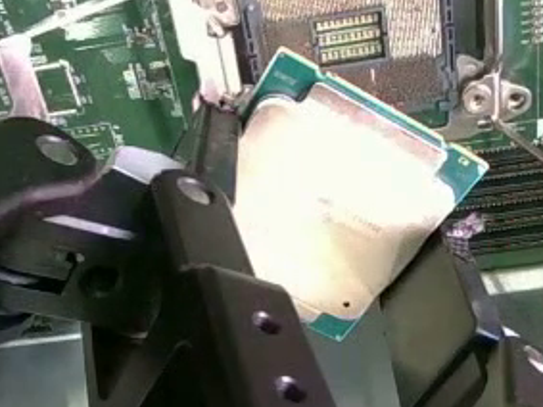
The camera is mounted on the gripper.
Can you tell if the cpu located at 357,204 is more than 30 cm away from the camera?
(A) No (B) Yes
A
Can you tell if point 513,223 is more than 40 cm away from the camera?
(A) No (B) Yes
A
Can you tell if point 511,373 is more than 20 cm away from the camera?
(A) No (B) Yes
A
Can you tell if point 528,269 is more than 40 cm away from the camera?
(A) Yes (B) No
B
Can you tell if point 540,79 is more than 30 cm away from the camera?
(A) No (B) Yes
A
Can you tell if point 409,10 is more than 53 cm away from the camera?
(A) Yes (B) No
B
